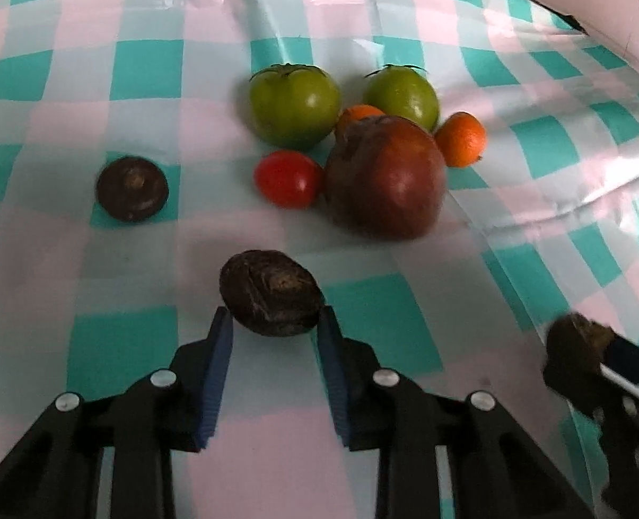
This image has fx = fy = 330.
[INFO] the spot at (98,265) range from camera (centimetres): 14.6
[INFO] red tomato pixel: (287,178)
